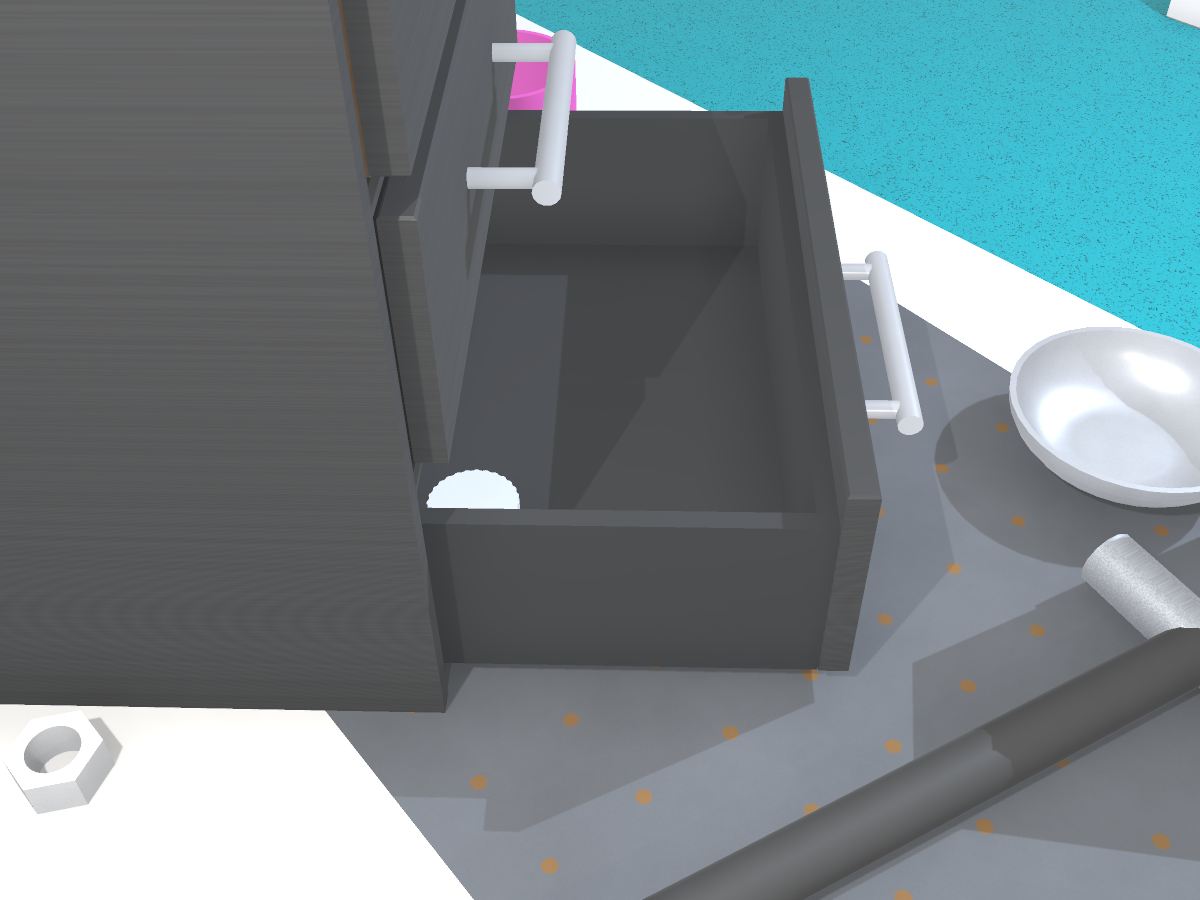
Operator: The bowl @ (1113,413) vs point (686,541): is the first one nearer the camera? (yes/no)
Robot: No
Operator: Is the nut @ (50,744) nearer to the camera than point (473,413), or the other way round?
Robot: the nut @ (50,744)
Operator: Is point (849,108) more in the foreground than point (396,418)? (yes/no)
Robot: No
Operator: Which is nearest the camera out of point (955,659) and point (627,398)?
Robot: Point (955,659) is nearer.
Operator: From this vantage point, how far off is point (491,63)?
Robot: The depth is 55.2 centimeters.
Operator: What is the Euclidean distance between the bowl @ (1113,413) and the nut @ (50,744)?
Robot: I'd say 50.3 centimeters.
